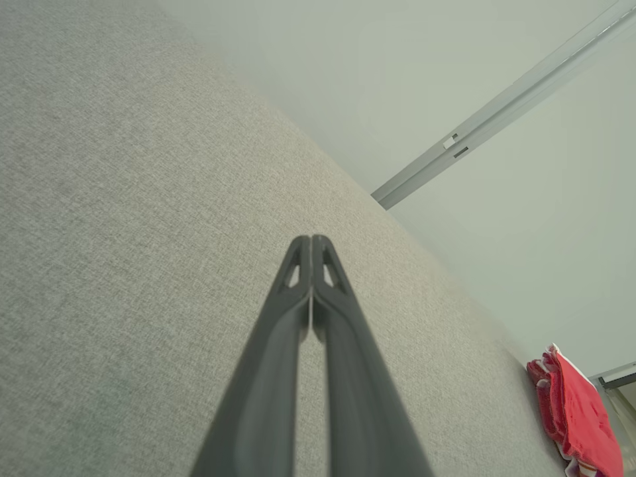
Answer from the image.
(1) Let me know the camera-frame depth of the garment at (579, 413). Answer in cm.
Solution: ~43.4 cm
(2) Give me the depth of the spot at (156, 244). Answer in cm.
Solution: ~17.6 cm
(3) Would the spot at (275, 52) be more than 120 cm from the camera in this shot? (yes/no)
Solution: no
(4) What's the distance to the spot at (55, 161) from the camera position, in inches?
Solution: ~6.2 in
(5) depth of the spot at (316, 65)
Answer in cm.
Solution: ~61.5 cm
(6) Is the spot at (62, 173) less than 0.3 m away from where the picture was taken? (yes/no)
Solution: yes
